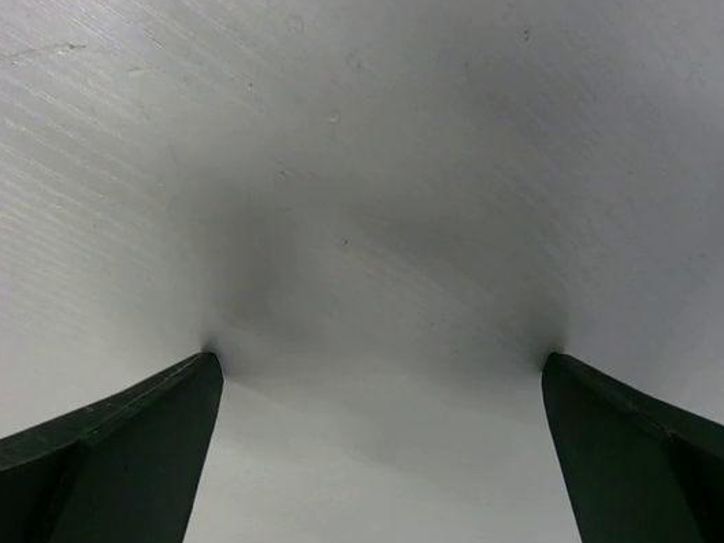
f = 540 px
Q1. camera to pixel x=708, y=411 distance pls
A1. 15.1 centimeters.

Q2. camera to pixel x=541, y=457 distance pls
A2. 17.1 centimeters.

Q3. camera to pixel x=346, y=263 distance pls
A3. 12.2 centimeters.

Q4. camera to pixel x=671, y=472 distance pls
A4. 7.9 centimeters.

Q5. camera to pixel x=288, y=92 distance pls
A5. 9.8 centimeters.

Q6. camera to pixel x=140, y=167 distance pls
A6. 10.9 centimeters.

